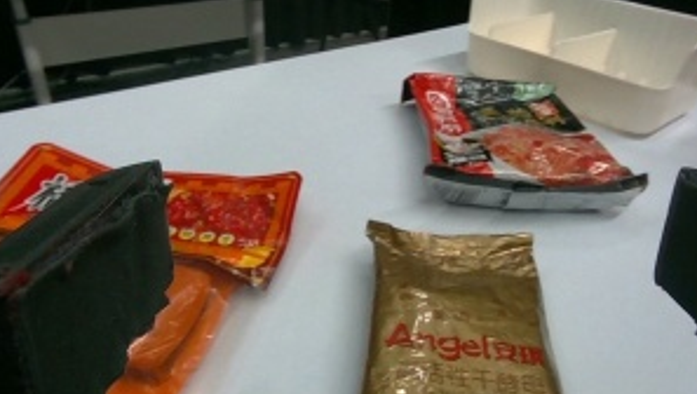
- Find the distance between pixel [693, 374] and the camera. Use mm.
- The depth is 241 mm.
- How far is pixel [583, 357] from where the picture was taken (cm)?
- Pixel [583, 357] sits about 24.6 cm away.
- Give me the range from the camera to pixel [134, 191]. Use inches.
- Depth: 3.2 in.
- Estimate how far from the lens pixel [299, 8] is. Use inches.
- Looks like 102.4 in.
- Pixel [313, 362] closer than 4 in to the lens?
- No
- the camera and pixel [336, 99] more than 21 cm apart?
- Yes
